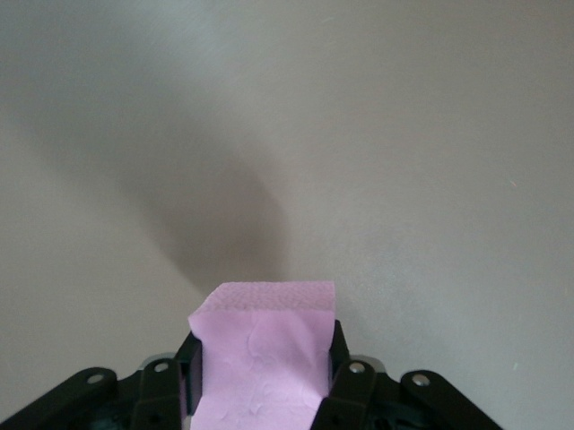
1. distance from the pink block near (x=261, y=340) to the surface at (x=351, y=129)? Answer in mm. Digits only.
160
2. distance from the surface at (x=546, y=190) to the surface at (x=313, y=246)? Answer in mm. Digits only.
178
3. distance from the surface at (x=535, y=148) to the surface at (x=153, y=259)? Answer in mm. Digits only.
288
4. distance from the surface at (x=71, y=74) to the surface at (x=428, y=79)? Answer in mm. Digits only.
237
